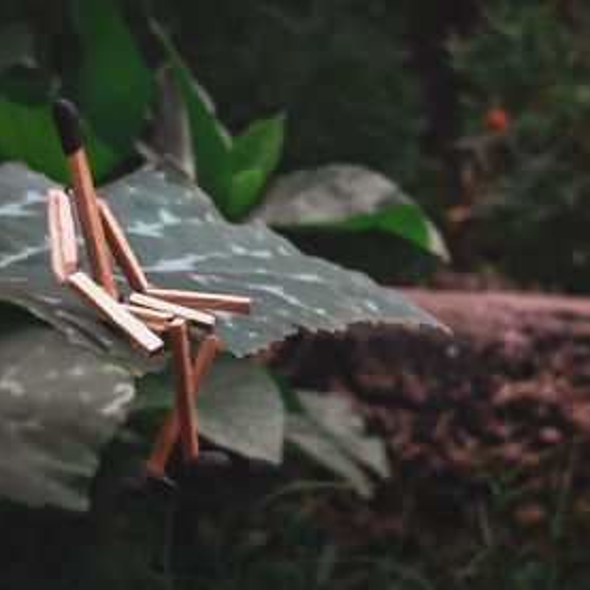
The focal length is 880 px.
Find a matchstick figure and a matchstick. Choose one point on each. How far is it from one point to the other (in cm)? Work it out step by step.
Matchstick figure: at (137, 303), depth ≈ 17.7 cm
Matchstick: at (84, 194), depth ≈ 17.7 cm
Difference across the image ≈ 2.4 cm
Depth difference = 17.7 − 17.7 = 0.0 cm
Distance = √(difference across the image² + depth difference²) = √(2.4² + 0.0²) = 2.4 cm
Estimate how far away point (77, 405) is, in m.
0.25
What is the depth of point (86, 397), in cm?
25.1
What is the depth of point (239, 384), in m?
0.36
